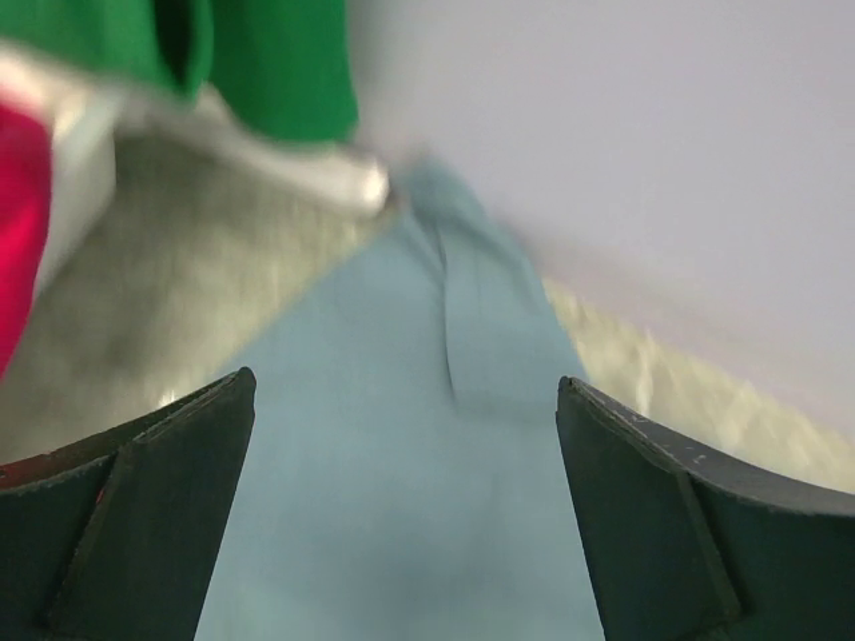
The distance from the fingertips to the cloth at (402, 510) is 19cm.
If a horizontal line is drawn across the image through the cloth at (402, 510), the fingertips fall above it.
